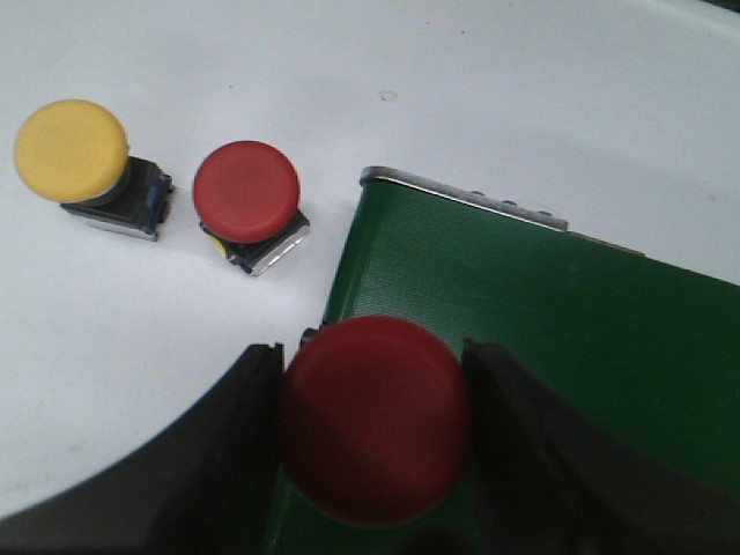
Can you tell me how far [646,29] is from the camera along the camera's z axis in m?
0.323

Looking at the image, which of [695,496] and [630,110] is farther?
[630,110]

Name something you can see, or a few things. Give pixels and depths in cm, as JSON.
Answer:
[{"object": "red button", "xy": [375, 416], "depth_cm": 10.6}, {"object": "green conveyor belt", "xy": [555, 346], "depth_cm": 20.9}]

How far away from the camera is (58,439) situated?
25.1 centimetres

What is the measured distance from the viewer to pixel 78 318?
0.262 metres

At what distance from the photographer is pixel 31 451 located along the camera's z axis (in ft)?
0.816

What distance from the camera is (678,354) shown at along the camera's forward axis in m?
0.213

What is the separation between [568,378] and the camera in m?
0.207

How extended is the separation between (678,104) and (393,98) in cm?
15.8

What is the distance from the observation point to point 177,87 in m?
0.289

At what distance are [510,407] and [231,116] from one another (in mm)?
235

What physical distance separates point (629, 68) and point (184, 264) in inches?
10.23

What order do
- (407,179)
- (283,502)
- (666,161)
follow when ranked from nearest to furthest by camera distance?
(283,502)
(407,179)
(666,161)

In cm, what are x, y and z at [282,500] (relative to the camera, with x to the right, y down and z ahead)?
(-2.9, 8.3, 19.1)

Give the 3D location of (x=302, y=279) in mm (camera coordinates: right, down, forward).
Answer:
(-33, 13, 276)

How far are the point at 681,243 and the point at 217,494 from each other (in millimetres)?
290

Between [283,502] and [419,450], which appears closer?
[419,450]

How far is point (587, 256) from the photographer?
21.7cm
